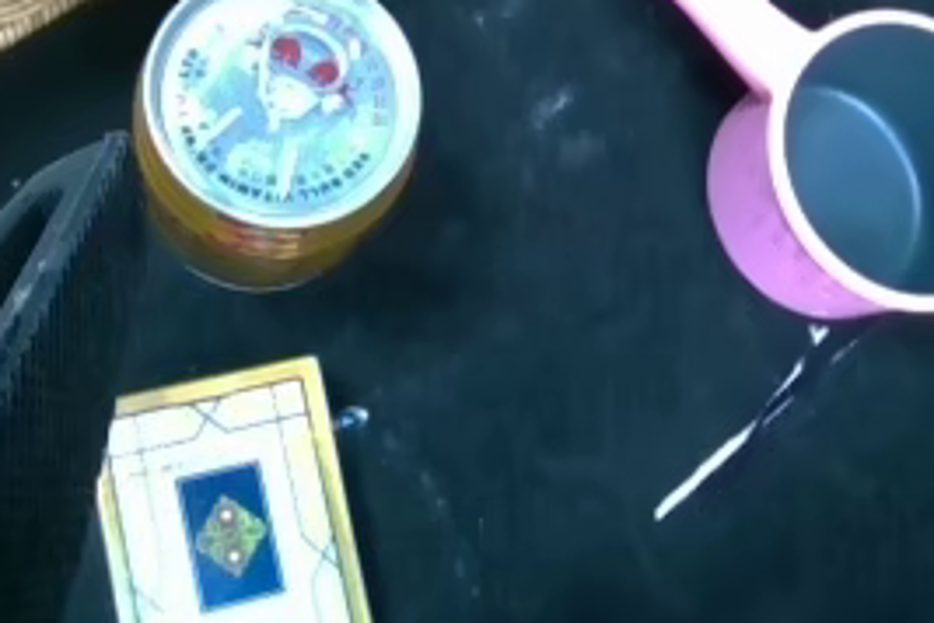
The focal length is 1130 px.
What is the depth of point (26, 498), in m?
0.088
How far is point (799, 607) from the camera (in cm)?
33.6
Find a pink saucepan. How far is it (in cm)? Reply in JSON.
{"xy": [855, 141], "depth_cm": 36.9}
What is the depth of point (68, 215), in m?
0.101
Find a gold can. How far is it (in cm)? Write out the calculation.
Position in the image: (278, 89)
Opposite edges: (167, 17), (373, 222)
Size in the image = √((373 − 167)² + (222 − 17)²) = 291 px
True size ≈ 6.2 cm
Distance from the camera = focal length × true size ÷ size in the image = 1130 × 6.2 ÷ 291 = 24.1 cm
